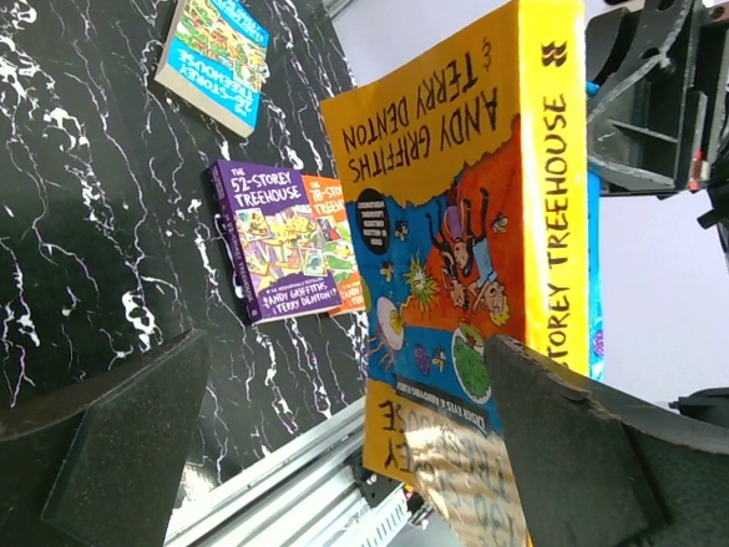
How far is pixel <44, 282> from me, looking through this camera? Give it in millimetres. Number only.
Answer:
399
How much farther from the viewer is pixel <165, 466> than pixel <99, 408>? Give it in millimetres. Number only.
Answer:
29
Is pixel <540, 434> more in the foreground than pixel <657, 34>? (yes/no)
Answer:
Yes.
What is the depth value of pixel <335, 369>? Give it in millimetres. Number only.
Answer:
628
